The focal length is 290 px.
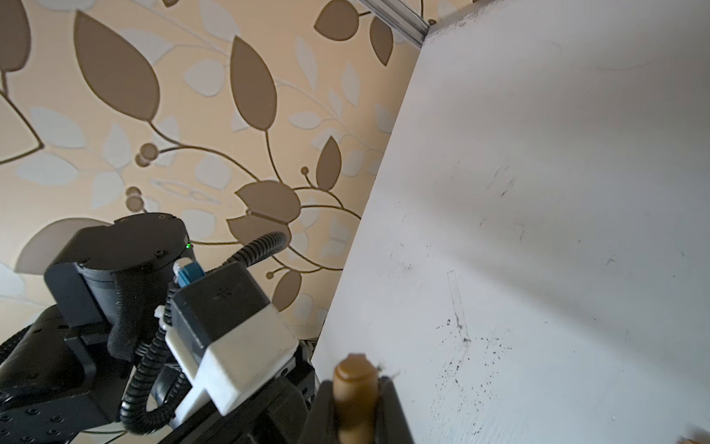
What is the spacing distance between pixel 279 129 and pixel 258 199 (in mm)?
140

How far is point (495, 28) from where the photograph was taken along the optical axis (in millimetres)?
442

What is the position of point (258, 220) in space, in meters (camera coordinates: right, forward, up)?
(-0.204, 0.621, 0.002)

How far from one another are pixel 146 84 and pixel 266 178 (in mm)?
242

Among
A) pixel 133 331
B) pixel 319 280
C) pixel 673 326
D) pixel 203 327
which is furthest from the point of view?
pixel 319 280

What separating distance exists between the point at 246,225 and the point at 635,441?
607 mm

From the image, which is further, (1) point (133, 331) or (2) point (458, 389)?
(2) point (458, 389)

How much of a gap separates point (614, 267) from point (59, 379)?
0.407 meters

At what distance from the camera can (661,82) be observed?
249mm

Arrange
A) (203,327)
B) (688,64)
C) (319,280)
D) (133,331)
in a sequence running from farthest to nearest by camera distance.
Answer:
(319,280) → (688,64) → (133,331) → (203,327)

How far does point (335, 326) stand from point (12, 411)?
1.564 feet

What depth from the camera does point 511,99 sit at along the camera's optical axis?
379 mm

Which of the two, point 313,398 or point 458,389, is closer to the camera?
point 313,398

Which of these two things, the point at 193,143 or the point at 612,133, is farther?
the point at 193,143

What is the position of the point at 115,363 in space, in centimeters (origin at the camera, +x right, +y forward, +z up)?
(-16.5, 19.9, -9.2)

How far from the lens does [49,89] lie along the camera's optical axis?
449 mm

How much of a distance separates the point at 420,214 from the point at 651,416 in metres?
0.320

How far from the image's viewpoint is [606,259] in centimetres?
24.6

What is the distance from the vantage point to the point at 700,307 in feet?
0.637

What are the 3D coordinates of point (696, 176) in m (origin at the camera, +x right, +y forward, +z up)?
(0.252, 0.214, 0.031)

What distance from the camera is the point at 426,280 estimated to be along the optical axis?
16.45 inches

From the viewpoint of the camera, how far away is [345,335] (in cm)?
56.5

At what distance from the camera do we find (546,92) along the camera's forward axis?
0.339 m
